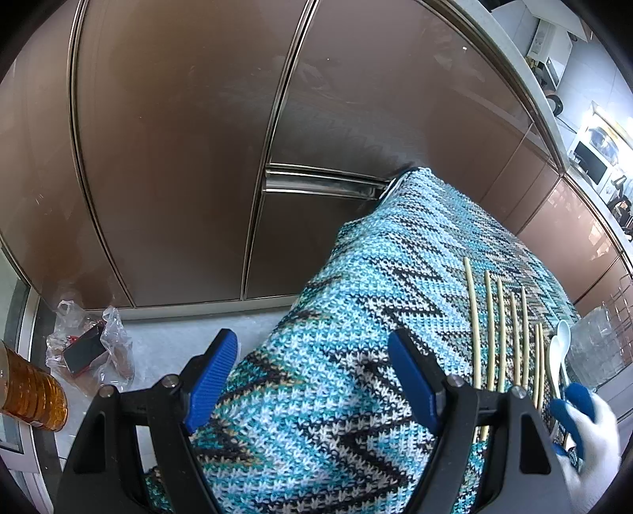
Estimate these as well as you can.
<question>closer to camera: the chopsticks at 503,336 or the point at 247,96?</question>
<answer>The chopsticks at 503,336</answer>
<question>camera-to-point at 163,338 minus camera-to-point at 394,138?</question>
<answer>18.5 cm</answer>
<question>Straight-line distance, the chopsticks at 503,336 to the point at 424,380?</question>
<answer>16.7 cm</answer>
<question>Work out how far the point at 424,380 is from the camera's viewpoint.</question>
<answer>7.4 cm</answer>
